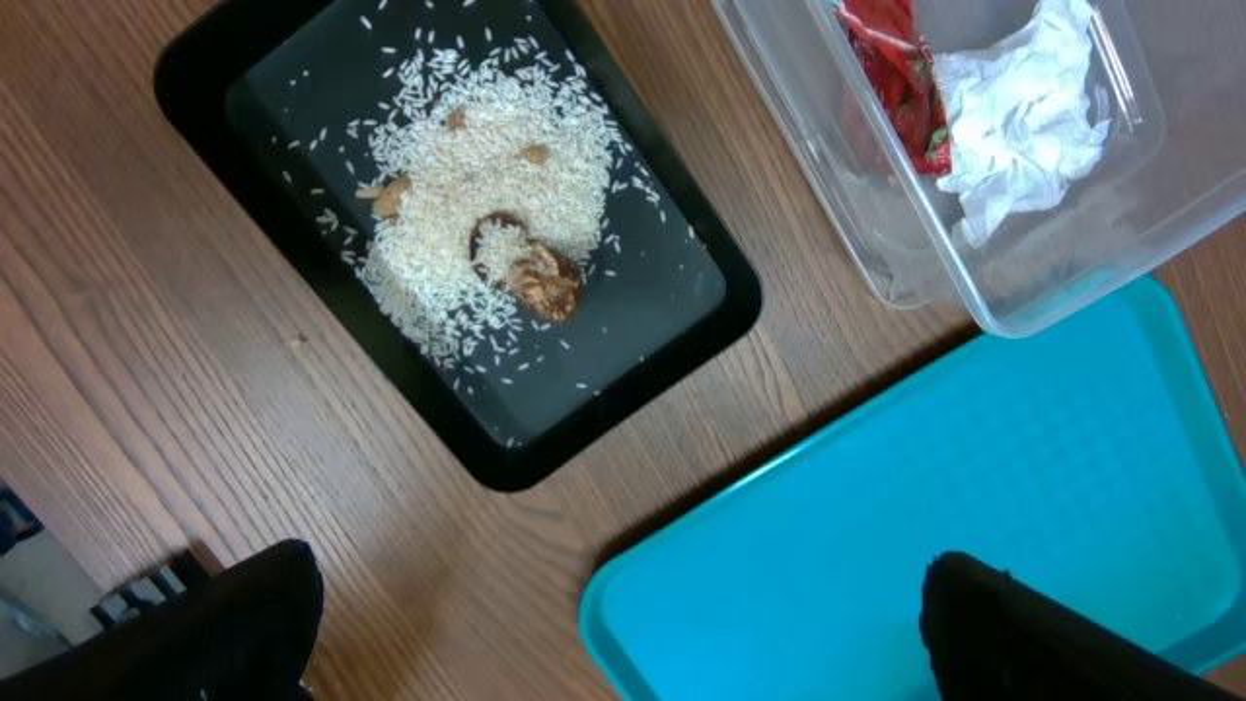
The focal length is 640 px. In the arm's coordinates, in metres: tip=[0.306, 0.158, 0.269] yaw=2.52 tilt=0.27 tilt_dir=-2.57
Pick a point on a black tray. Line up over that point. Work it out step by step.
Black tray: pixel (672, 308)
Where the gripper would land: (577, 315)
Error right in the image ~ 0.055 m
Error up in the image ~ 0.002 m
Image right, in the arm's axes = (cos(yaw), sin(yaw)) = (cos(2.52), sin(2.52)) = (-0.813, 0.582)
Image up, in the arm's axes = (-sin(yaw), cos(yaw)) = (-0.582, -0.813)
Move = error right * image right + error up * image up = 0.055 * (-0.813, 0.582) + 0.002 * (-0.582, -0.813) = (-0.046, 0.030) m
New position = tip + move = (0.306, 0.158) + (-0.046, 0.030) = (0.260, 0.188) m
Length of the move = sqrt((-0.046)**2 + 0.030**2) = 0.055 m
Lined up to begin with (within 0.02 m)? 0.055 >= 0.02, so no
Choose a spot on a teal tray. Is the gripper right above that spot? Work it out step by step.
Teal tray: pixel (1040, 458)
Where the gripper would land: (577, 315)
Error right in the image ~ 0.298 m
Error up in the image ~ -0.095 m
Image right, in the arm's axes = (cos(yaw), sin(yaw)) = (cos(2.52), sin(2.52)) = (-0.813, 0.582)
Image up, in the arm's axes = (-sin(yaw), cos(yaw)) = (-0.582, -0.813)
Move = error right * image right + error up * image up = 0.298 * (-0.813, 0.582) + (-0.095) * (-0.582, -0.813) = (-0.187, 0.251) m
New position = tip + move = (0.306, 0.158) + (-0.187, 0.251) = (0.119, 0.409) m
Length of the move = sqrt((-0.187)**2 + 0.251**2) = 0.313 m
Lined up (within 0.02 m)? 0.313 >= 0.02, so no
